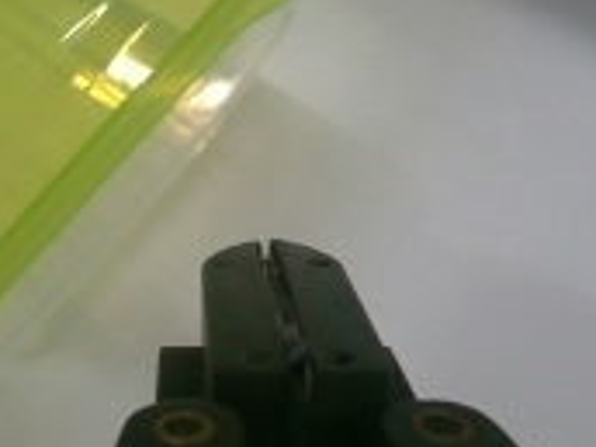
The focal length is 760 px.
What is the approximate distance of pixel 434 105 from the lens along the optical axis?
6.57 inches

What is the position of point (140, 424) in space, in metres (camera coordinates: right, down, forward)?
(-0.015, 0.019, 0.070)

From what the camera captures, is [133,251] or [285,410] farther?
[133,251]

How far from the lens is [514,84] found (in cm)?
16.6

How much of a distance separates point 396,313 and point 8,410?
0.275 feet

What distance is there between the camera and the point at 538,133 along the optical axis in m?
0.16

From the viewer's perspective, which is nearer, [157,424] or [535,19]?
[157,424]

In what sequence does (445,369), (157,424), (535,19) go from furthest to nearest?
(535,19), (445,369), (157,424)

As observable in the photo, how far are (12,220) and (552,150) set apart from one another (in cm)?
11.5

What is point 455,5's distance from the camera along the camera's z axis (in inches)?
6.88

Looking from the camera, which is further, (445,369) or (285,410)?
(445,369)

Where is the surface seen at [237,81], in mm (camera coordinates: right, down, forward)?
(-14, -32, 173)

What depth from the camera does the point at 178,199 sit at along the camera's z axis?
0.17 metres

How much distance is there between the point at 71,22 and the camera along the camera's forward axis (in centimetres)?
17.7

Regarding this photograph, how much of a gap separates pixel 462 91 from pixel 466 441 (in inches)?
4.28

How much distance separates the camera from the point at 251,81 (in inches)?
6.82

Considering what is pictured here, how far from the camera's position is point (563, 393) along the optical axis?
0.14m

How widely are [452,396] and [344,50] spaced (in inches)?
3.12

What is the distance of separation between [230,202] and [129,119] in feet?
0.09

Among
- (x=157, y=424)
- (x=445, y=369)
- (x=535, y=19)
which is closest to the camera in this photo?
(x=157, y=424)

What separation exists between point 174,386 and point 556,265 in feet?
0.30

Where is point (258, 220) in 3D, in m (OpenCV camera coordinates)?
(-0.009, -0.001, 0.162)

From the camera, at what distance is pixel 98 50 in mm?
174
